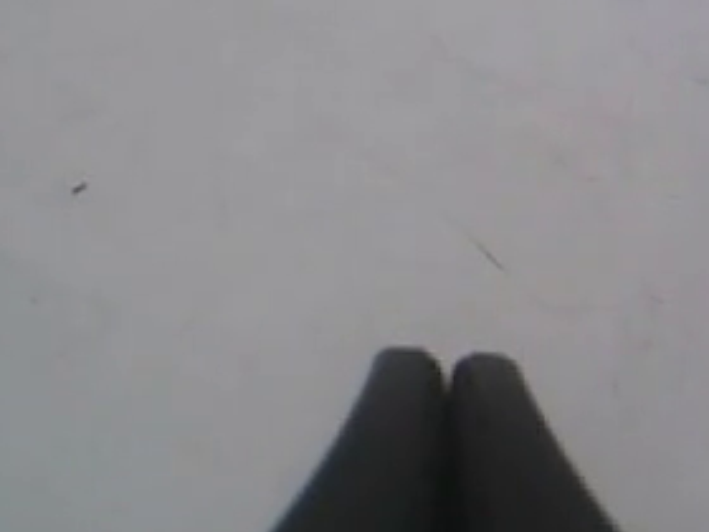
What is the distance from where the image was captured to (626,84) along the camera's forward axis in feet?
0.791

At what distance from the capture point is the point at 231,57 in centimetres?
24.3

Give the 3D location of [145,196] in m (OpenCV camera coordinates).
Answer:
(-0.041, -0.014, 0.253)

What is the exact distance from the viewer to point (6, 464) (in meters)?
0.271

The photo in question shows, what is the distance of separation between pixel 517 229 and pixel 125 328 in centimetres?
8.3

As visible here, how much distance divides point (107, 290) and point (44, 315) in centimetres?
1.4

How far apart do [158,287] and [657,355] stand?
104 mm

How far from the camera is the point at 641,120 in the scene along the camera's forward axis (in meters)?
0.243

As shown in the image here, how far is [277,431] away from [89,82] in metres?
0.081

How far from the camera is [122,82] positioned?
9.68 inches

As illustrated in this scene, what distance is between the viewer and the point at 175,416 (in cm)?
26.7

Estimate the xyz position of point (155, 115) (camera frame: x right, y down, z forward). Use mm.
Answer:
(-39, -30, 247)

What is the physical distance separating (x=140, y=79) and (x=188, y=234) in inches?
1.27

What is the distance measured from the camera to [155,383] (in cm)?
26.5

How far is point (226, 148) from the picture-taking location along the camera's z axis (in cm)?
24.9

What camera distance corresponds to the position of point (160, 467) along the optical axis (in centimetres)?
27.0

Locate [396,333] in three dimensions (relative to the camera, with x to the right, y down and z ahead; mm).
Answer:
(9, 14, 259)

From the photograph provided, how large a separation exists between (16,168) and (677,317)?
0.448 ft
